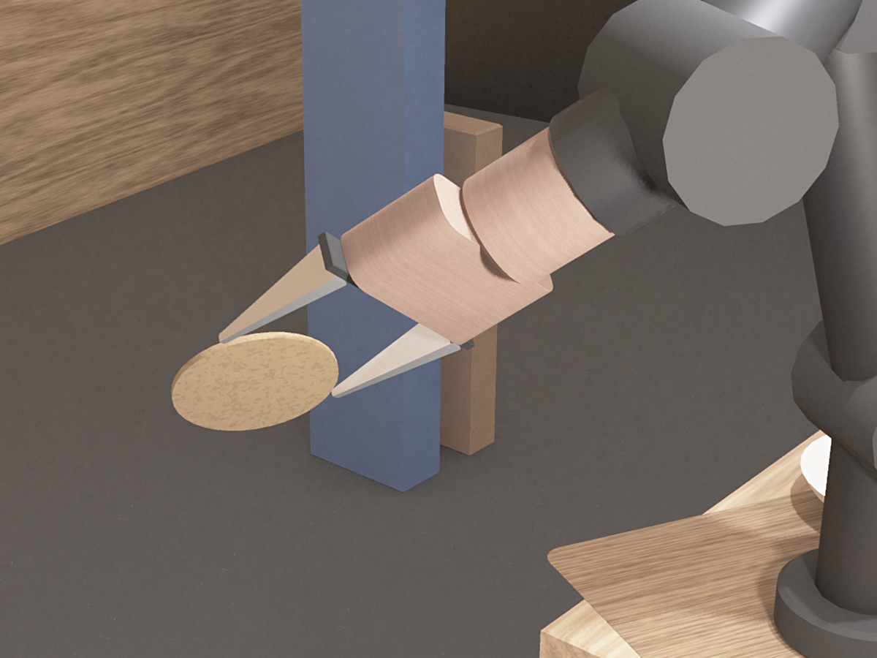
- the point at (506, 142) to the coaster @ (254, 381) depth separation: 13 ft.
- the point at (52, 138) to the point at (806, 632) depth separation: 9 ft.
- the point at (195, 333) to the point at (457, 517) depth separation: 2 ft.
